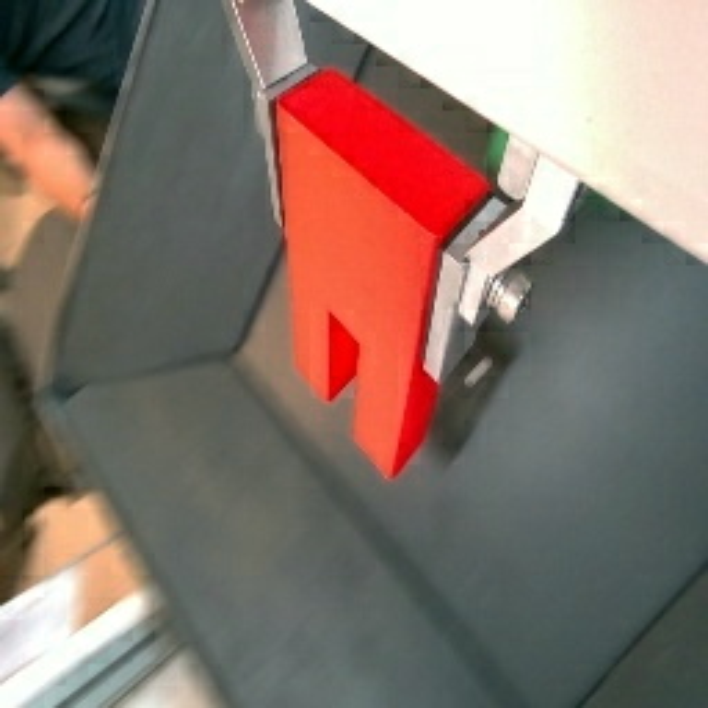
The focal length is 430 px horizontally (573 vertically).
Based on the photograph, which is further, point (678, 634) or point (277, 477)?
point (277, 477)

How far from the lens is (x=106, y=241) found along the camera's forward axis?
51.3 cm

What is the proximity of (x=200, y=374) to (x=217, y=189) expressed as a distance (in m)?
0.19

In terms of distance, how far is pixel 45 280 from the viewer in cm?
113.8

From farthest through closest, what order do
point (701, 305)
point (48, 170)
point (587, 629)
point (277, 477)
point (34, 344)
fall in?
1. point (34, 344)
2. point (48, 170)
3. point (277, 477)
4. point (587, 629)
5. point (701, 305)

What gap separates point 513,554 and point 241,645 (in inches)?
11.64

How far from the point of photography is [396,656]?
1.507 feet

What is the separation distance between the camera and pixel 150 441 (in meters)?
0.55

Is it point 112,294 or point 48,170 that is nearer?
point 112,294

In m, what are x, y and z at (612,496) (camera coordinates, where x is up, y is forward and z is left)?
(-0.101, 0.404, -0.252)

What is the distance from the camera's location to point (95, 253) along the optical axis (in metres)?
0.52

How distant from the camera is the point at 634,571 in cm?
39.9

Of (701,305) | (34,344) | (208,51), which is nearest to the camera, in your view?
(701,305)

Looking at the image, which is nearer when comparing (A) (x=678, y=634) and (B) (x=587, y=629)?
(A) (x=678, y=634)

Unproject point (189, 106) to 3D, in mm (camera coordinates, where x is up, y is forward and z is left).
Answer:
(206, 476, 174)

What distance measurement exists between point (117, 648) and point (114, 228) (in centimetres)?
35.9

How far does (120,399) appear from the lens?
1.863 feet

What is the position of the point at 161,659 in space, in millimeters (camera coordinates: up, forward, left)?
(-266, 496, 213)

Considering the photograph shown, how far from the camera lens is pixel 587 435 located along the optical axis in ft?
1.35

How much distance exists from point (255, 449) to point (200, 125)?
0.29 m

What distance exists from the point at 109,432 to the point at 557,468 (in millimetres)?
527

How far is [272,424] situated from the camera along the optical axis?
561mm
